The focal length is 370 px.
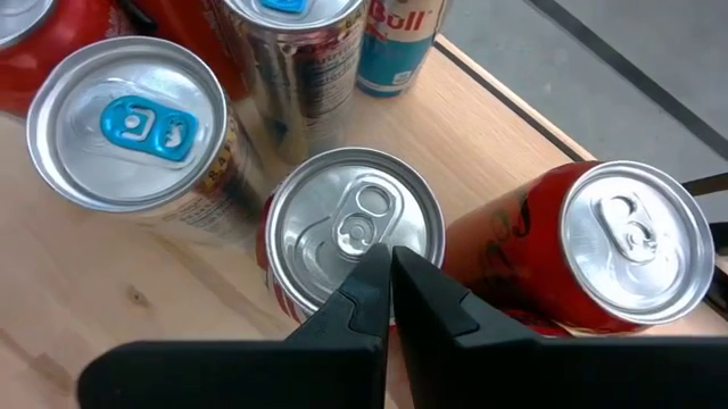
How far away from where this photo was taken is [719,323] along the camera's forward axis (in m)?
0.295

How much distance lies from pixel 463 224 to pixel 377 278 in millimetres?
127

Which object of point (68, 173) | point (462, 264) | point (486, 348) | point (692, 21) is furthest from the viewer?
point (692, 21)

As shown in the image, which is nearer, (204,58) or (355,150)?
(355,150)

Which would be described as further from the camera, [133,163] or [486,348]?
[133,163]

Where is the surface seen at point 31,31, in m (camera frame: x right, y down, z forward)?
(-0.106, -0.054, 0.117)

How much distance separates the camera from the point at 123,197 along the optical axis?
3.84 inches

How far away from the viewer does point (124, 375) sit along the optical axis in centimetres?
3.6

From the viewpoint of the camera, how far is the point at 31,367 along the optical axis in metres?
0.241

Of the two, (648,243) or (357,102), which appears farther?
(357,102)

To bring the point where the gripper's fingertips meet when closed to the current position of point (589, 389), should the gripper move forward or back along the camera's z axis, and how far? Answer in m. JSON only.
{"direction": "back", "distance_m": 0.073}

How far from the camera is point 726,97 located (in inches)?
55.47

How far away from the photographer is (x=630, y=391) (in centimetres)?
3.6

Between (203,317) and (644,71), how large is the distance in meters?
1.752

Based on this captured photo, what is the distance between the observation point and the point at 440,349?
0.204 ft

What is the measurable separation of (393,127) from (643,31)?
172.6 cm

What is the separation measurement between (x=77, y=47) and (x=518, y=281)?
0.589 feet

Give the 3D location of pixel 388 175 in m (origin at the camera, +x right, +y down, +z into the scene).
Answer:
(0.009, -0.008, 0.120)

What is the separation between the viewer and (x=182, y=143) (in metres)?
0.102

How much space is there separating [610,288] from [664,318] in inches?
0.76

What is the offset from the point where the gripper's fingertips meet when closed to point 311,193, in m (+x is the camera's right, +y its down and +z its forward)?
(-0.026, -0.021, 0.006)

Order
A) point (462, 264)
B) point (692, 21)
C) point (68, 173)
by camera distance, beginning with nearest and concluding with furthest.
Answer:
point (68, 173) < point (462, 264) < point (692, 21)

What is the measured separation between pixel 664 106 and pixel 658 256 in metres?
1.672

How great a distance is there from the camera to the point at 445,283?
3.08 inches

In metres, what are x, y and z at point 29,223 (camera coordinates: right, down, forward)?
(-0.236, 0.016, 0.259)

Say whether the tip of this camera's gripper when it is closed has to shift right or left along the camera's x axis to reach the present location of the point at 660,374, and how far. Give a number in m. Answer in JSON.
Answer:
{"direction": "right", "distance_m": 0.018}

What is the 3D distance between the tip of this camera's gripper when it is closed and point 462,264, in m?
0.082
